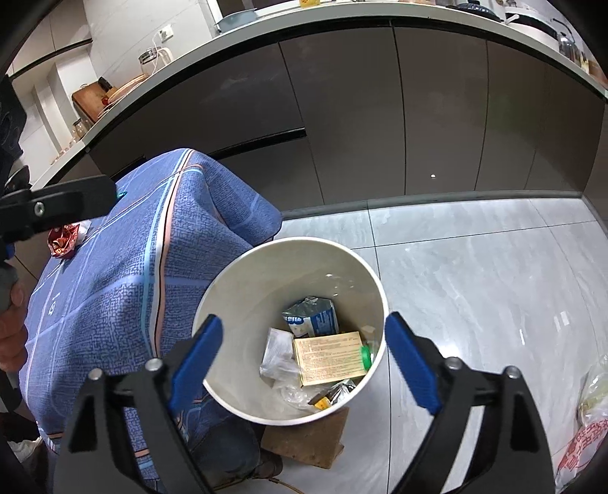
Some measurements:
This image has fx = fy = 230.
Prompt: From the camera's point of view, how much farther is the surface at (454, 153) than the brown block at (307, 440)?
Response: Approximately 378 millimetres

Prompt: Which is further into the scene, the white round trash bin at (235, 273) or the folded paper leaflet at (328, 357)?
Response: The folded paper leaflet

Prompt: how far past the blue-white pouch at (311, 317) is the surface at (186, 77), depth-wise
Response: Approximately 206 millimetres

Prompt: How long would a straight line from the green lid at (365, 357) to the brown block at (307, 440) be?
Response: Approximately 189 millimetres

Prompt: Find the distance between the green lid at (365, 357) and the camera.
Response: Approximately 317 millimetres

